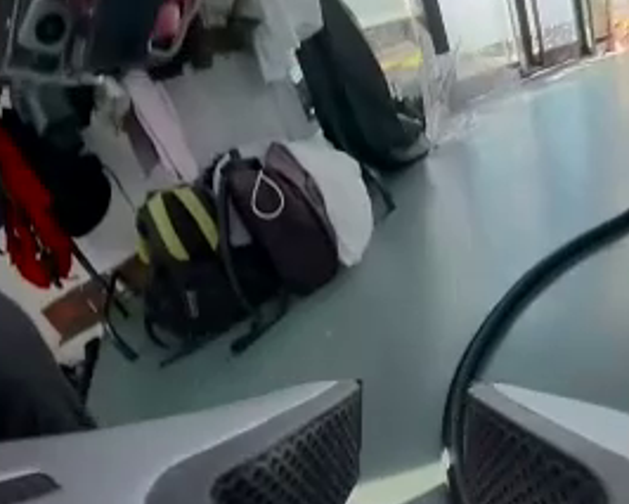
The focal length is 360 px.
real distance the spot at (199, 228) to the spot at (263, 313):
300 millimetres
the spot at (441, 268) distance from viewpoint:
938 millimetres
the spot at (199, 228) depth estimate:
1037 millimetres
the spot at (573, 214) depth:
860 millimetres
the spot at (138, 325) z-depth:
1347 millimetres
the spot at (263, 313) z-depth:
1070 millimetres
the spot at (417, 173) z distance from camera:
1492 millimetres
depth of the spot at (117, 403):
1033 millimetres
